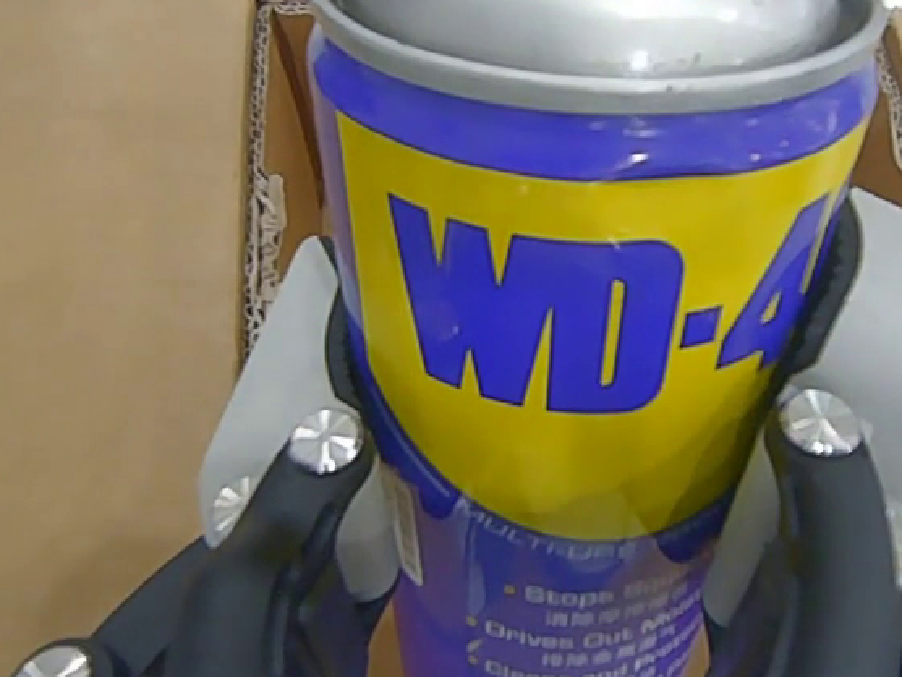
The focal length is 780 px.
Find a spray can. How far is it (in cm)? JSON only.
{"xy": [593, 72], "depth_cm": 6.9}
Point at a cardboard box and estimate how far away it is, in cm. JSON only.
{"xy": [60, 190], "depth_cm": 22.2}
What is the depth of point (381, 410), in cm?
10.0
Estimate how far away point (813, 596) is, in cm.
6.9
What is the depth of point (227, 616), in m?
0.070
